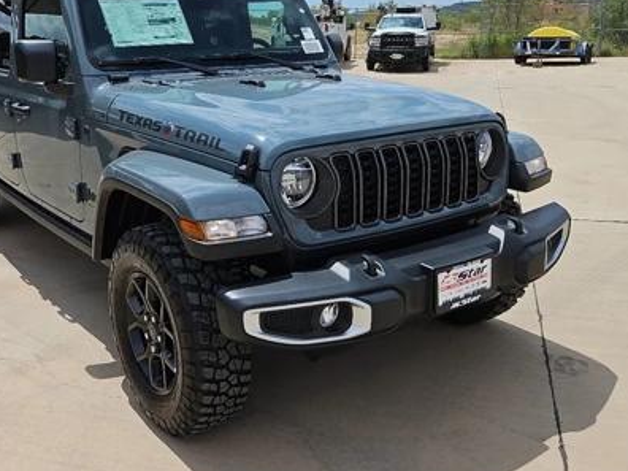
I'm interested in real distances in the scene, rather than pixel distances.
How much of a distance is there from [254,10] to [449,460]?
250 cm

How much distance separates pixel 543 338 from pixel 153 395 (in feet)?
6.75

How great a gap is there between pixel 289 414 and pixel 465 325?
1.25 metres

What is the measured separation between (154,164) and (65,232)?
1.21m

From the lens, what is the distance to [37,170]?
4.04m

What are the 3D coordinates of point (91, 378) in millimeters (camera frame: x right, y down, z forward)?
(-1027, 655, 3367)

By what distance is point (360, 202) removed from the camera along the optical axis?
278 cm

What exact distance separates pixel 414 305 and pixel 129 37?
1.96 m

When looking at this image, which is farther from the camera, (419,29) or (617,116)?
(419,29)

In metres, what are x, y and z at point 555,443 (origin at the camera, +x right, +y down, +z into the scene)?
(0.95, 0.81, 3.01)

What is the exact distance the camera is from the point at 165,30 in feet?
11.9

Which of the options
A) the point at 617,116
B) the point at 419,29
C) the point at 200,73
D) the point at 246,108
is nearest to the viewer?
the point at 246,108

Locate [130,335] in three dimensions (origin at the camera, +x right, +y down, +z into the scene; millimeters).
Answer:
(-771, 418, 3071)

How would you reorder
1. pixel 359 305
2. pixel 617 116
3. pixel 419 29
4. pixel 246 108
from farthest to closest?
pixel 419 29
pixel 617 116
pixel 246 108
pixel 359 305

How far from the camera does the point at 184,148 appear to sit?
9.39ft

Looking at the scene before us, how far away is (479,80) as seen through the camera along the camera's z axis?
60.8 ft

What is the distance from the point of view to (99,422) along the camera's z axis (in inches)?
120

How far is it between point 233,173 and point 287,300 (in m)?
0.55

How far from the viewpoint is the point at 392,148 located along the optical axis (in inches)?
113

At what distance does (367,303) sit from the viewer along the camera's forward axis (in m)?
2.50

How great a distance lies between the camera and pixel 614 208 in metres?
6.30

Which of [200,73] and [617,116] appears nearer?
[200,73]

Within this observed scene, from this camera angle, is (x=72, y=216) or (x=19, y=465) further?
(x=72, y=216)
